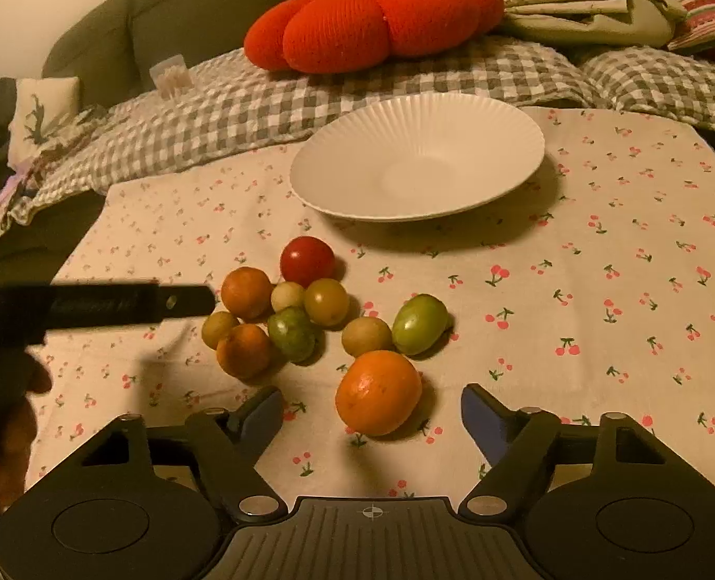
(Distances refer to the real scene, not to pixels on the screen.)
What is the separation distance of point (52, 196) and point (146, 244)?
46.4 centimetres

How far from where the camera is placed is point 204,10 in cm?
78.4

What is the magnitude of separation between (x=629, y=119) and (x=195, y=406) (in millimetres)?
465

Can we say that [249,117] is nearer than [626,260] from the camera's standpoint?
No

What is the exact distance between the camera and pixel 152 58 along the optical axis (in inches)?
34.93

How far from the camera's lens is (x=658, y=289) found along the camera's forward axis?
19.5 cm

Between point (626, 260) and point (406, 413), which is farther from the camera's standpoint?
point (626, 260)

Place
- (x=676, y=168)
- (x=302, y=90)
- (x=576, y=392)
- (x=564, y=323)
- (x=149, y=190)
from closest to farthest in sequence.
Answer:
(x=576, y=392), (x=564, y=323), (x=676, y=168), (x=302, y=90), (x=149, y=190)

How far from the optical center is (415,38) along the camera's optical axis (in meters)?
0.36

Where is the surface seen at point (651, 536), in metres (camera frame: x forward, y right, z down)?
(0.038, 0.045, 0.038)

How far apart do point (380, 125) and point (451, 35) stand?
0.486 feet

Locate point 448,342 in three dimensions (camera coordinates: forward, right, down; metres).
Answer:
(0.215, 0.051, 0.030)

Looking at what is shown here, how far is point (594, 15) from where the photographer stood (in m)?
0.37

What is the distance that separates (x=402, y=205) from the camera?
0.30 meters

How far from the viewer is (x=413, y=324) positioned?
0.681 ft

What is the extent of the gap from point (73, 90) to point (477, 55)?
4.091 ft

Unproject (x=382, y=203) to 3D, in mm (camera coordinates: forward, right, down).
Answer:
(299, 19, -68)

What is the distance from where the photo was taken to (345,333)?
22.1 centimetres

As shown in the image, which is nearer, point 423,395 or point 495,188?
point 423,395

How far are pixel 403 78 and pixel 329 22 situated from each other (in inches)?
4.32

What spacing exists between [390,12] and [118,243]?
0.42 metres

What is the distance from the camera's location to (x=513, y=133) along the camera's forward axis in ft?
0.97

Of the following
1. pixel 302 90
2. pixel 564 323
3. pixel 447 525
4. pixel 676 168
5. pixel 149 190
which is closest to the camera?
pixel 447 525
